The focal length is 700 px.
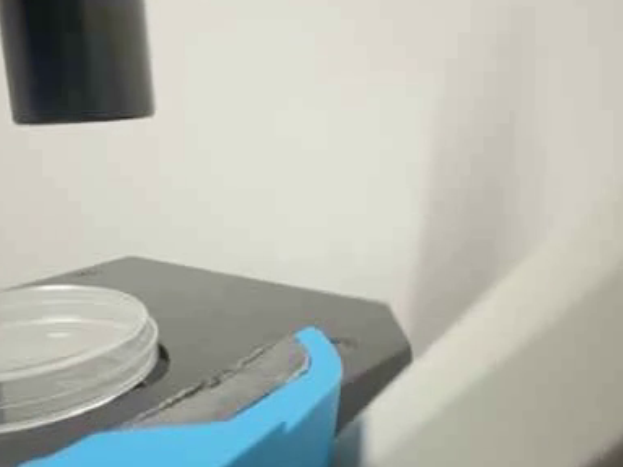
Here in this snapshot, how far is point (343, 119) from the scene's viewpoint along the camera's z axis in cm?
51.6

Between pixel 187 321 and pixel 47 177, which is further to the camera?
pixel 47 177

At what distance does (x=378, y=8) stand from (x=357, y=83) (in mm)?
49

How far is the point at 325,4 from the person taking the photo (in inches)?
19.74

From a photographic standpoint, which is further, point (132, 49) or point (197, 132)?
point (197, 132)

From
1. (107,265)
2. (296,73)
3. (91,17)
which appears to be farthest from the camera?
(296,73)

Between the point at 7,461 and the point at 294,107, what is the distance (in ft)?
1.294

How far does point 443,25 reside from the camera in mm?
477

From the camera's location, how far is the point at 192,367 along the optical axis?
0.214 metres

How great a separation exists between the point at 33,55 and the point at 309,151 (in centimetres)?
33.2

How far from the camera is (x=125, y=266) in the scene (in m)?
0.350

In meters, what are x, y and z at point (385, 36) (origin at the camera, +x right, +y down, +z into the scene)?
(0.048, -0.132, 0.491)

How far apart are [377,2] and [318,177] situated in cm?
12.6

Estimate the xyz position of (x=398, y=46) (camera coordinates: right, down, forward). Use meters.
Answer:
(0.057, -0.125, 0.490)

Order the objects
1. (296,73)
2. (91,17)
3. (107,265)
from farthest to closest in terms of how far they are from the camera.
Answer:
(296,73) → (107,265) → (91,17)

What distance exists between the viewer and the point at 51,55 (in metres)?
0.208

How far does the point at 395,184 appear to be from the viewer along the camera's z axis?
0.513m

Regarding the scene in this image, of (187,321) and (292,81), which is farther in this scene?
(292,81)

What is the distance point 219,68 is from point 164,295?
0.292m

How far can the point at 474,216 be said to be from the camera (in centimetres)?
49.8

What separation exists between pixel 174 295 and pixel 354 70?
0.269 metres

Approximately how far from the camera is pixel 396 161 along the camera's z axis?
50.8cm

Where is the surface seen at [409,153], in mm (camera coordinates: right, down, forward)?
(67, -55, 504)
